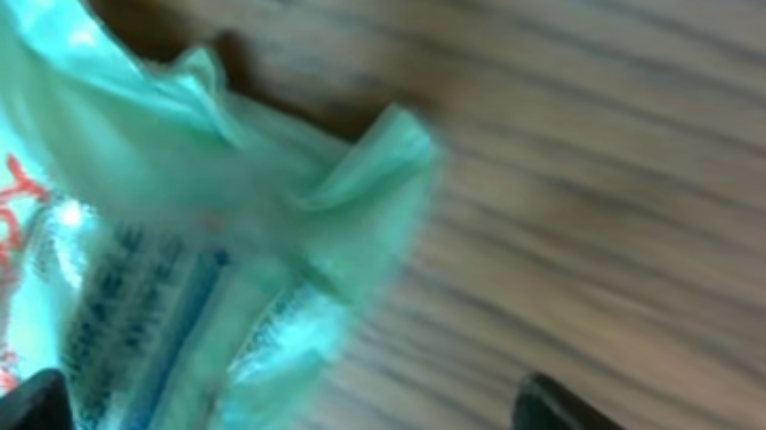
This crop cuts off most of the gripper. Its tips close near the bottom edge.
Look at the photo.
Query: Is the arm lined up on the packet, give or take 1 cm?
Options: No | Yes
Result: No
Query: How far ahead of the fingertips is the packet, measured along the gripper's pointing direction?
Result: 0.9 cm
